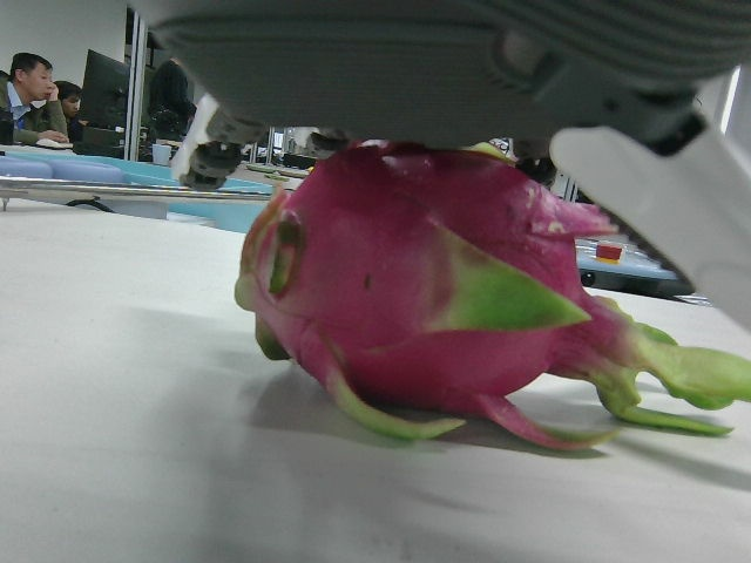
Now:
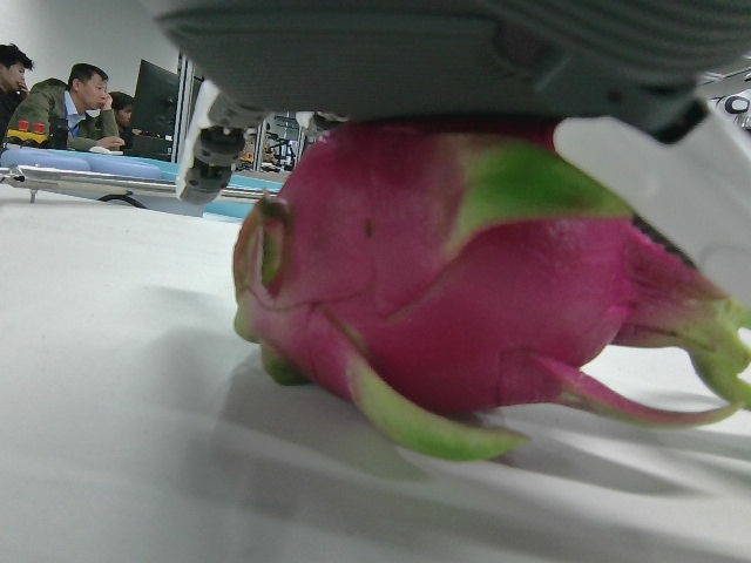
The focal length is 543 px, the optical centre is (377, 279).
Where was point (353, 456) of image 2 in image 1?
[325, 428]
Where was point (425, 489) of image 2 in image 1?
[381, 450]
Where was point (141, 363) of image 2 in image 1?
[143, 362]
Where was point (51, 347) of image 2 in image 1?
[64, 352]
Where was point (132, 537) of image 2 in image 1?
[165, 491]
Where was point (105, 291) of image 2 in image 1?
[96, 299]
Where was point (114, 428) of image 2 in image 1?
[133, 415]
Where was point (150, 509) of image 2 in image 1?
[175, 471]
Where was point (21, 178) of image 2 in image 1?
out of view
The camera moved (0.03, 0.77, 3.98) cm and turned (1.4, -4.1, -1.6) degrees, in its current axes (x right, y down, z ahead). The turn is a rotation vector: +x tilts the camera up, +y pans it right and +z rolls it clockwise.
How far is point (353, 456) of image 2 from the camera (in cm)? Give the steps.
Match in image 1: (325, 428)
Lens distortion: small
With the camera's turn undone = (325, 428) rotated by (-1.4, 4.1, 1.6) degrees = (359, 441)
Parallax in y = 441 − 456 = -15 px
Pixels from centre = 441 − 279 = 162 px
Depth = (focal length × move down − pixels from centre × move ahead) ÷ parallax = (543 × 0.77 − 162 × 3.98) ÷ (-15) = (418.11 − 644.76) ÷ (-15) = -226.65 ÷ (-15) = 15.1 cm
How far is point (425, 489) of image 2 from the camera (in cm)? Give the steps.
Match in image 1: (381, 450)
Lens distortion: small
With the camera's turn undone = (381, 450) rotated by (-1.4, 4.1, 1.6) degrees = (415, 466)
Parallax in y = 466 − 489 = -23 px
Pixels from centre = 466 − 279 = 187 px
Depth = (focal length × move down − pixels from centre × move ahead) ÷ parallax = (543 × 0.77 − 187 × 3.98) ÷ (-23) = (418.11 − 744.26) ÷ (-23) = -326.15 ÷ (-23) = 14.2 cm
